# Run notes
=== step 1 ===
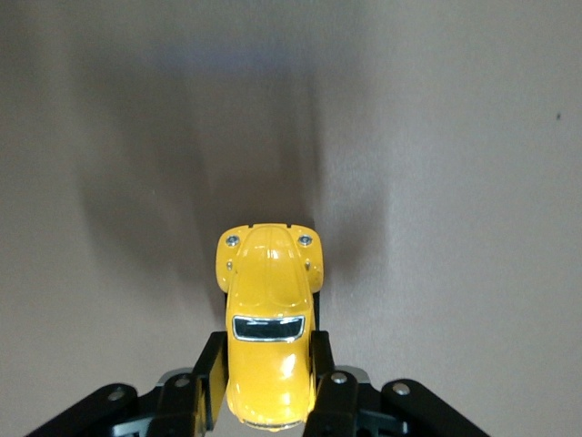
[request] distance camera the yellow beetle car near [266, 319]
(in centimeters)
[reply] 13.3 cm
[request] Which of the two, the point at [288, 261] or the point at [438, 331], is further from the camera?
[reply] the point at [438, 331]
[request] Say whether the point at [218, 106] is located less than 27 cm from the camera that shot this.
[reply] yes
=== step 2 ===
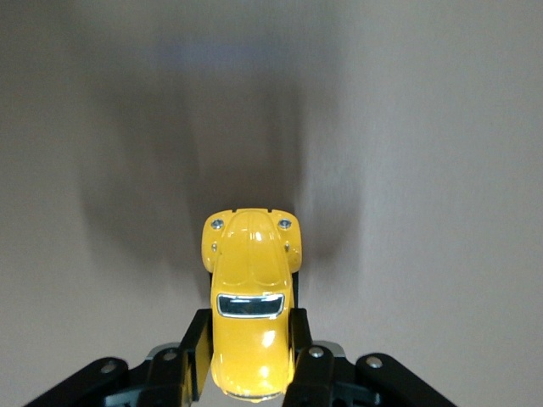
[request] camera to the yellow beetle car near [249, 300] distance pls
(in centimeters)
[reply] 13.2 cm
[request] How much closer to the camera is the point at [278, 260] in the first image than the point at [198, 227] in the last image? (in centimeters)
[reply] 2.5 cm
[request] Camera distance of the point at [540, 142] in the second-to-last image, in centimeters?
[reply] 14.7 cm
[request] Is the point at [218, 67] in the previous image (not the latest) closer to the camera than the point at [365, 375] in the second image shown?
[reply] no
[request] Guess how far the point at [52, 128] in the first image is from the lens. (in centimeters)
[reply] 14.7 cm
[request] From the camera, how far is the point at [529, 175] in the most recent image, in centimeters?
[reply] 15.7 cm
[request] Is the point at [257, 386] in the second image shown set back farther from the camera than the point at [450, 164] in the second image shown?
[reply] no
